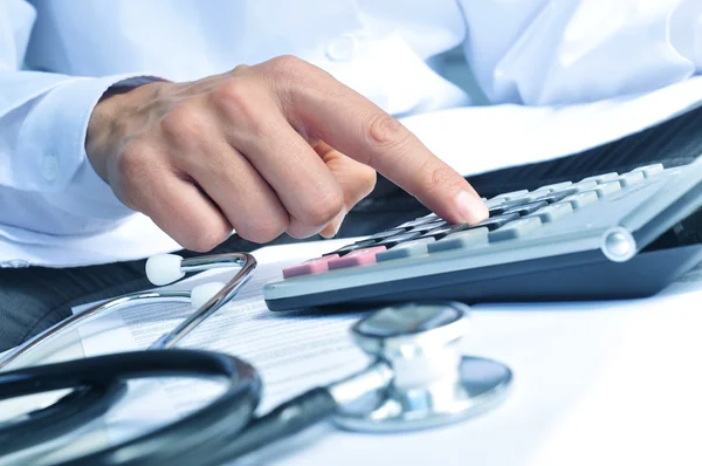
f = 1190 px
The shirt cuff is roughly 7.1 centimetres across.
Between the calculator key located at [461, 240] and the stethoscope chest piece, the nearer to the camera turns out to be the stethoscope chest piece.
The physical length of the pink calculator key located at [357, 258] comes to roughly 1.8 centimetres.
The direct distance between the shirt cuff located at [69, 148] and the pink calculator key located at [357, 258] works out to 21.0 centimetres.
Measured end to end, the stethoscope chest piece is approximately 3.8 centimetres.
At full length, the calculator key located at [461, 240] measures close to 1.8 centimetres.
